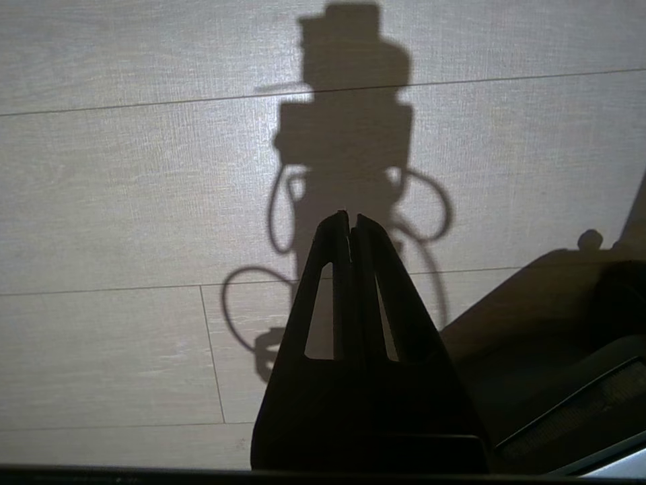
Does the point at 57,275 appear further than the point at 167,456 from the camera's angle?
No

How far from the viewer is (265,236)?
0.470 meters

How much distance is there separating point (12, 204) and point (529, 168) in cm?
54.3

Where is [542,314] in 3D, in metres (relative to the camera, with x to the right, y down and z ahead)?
(0.250, 0.082, 0.504)

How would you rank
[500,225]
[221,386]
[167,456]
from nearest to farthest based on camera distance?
[500,225], [221,386], [167,456]

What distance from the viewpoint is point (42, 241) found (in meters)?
0.473

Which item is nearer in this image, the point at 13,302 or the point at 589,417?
the point at 589,417

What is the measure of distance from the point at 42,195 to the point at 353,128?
335 millimetres

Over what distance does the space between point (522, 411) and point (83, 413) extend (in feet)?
1.710

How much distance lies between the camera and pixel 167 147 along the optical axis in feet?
1.437

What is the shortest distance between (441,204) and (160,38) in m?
0.317

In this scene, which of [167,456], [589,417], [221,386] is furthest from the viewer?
[167,456]

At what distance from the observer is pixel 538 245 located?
1.563 ft

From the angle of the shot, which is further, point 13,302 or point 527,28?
point 13,302

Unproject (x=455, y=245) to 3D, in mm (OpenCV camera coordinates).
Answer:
(141, 3, 476)

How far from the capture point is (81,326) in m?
0.510

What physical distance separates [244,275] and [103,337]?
7.64 inches

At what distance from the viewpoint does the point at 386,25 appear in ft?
1.321

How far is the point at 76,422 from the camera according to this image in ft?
1.838

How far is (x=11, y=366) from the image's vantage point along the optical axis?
20.93 inches

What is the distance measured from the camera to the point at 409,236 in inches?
18.58

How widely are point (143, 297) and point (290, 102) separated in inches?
10.74

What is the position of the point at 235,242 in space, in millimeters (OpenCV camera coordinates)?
(-96, 0, 472)
